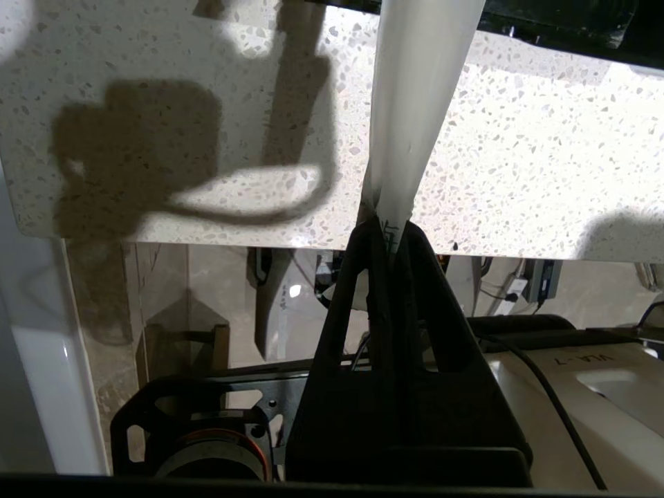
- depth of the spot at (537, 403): 352 mm.
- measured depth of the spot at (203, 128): 232 mm.
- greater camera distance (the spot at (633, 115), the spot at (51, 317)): The spot at (51, 317).
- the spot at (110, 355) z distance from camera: 636 mm.
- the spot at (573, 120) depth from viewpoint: 260 mm.
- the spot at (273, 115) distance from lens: 234 mm.
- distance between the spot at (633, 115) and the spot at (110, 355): 660 mm.
